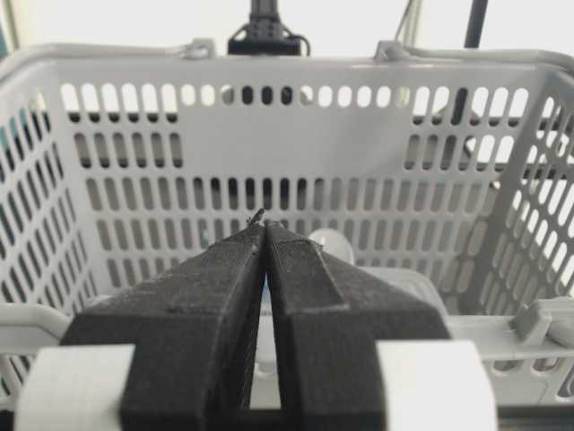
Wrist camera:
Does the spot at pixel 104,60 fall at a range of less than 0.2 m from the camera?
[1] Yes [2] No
2
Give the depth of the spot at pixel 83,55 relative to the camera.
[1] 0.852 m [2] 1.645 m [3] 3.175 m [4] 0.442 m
4
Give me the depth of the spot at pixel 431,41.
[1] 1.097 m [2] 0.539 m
1
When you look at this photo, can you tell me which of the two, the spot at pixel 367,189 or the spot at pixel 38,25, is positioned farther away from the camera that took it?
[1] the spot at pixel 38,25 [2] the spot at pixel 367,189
1
